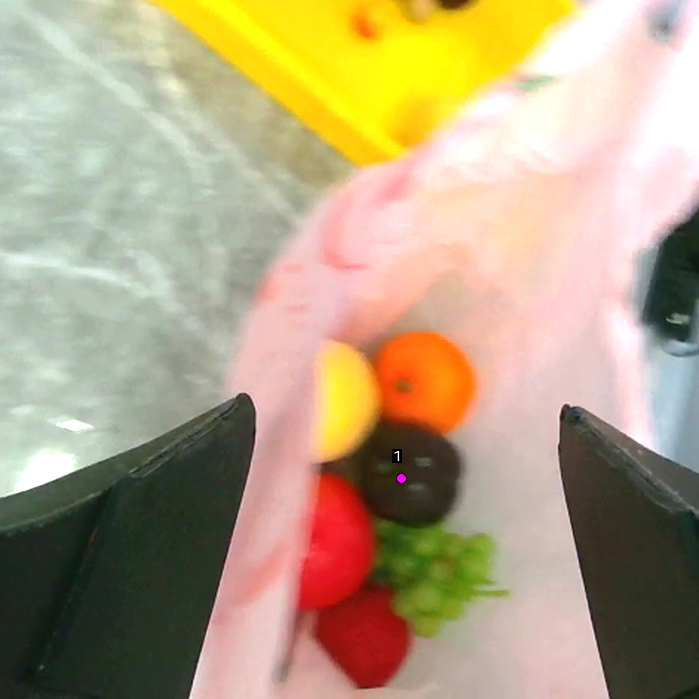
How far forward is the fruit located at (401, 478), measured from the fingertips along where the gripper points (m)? 0.072
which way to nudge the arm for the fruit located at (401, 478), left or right left
